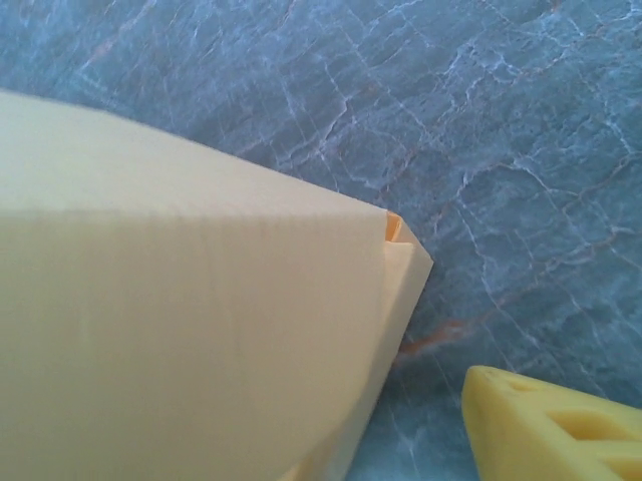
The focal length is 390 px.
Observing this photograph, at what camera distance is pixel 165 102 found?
0.212 metres

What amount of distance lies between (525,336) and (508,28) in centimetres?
10.3

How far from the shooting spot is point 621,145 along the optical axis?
0.366ft

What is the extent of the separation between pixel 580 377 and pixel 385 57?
5.01 inches

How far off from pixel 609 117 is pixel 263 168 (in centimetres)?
11.9

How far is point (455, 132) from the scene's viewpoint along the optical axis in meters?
0.135

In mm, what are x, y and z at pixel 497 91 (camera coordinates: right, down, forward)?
(58, -49, 131)

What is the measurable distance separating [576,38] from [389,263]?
0.095 meters

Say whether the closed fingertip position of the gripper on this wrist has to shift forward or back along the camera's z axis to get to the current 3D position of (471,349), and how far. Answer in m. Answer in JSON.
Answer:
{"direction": "forward", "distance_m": 0.026}

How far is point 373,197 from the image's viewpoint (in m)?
0.144

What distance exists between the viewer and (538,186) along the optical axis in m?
0.120

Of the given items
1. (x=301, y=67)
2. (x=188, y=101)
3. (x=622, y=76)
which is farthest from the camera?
(x=188, y=101)

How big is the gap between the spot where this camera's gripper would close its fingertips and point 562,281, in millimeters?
74

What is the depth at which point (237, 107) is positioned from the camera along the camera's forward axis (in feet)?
0.610

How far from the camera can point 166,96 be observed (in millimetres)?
213

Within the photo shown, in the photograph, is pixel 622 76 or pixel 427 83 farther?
pixel 427 83

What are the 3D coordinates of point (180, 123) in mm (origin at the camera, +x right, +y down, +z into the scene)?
(-75, -59, 203)

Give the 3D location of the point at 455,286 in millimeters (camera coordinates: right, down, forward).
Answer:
(42, 16, 125)

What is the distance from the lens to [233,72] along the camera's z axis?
19.2 centimetres

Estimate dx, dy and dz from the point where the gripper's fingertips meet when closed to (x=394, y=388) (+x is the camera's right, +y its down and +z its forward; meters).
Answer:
(0.022, 0.014, 0.035)

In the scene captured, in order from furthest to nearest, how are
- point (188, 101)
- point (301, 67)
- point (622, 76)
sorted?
1. point (188, 101)
2. point (301, 67)
3. point (622, 76)

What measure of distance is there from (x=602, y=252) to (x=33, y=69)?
0.374 m

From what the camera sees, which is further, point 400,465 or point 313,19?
point 313,19

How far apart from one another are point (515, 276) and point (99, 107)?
0.251 meters

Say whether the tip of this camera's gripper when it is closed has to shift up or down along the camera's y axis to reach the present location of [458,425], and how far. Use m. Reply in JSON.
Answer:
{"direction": "down", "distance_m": 0.021}

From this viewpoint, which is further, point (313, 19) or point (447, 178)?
point (313, 19)

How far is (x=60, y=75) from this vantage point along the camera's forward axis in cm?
27.3
